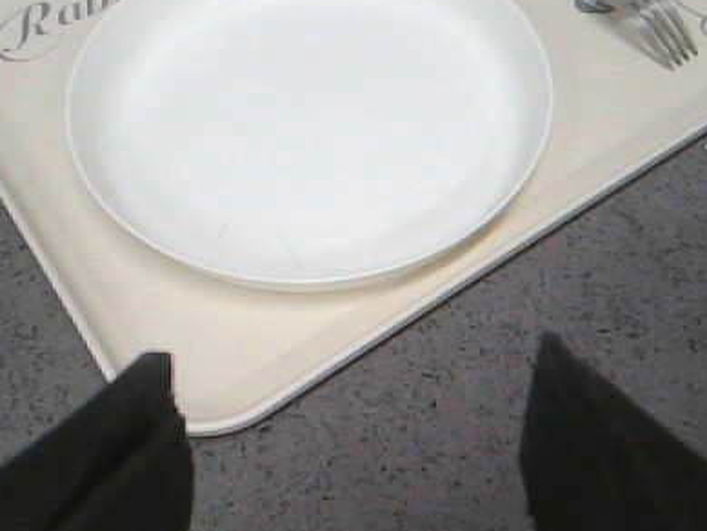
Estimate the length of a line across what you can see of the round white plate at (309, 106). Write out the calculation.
Actual size ≈ 18.1 cm
Edges: (68, 109), (551, 109)
Apparent size = 551 - 68 = 483 px
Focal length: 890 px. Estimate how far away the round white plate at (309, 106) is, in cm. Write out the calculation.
Depth = focal length * actual size / apparent size = 890 * 18.1 / 483 = 33.4 cm
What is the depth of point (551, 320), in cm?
30.1
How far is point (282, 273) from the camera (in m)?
0.31
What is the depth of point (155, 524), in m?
0.10
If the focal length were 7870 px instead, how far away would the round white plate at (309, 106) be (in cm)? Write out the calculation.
Depth = focal length * actual size / apparent size = 7870 * 18.1 / 483 = 294.9 cm
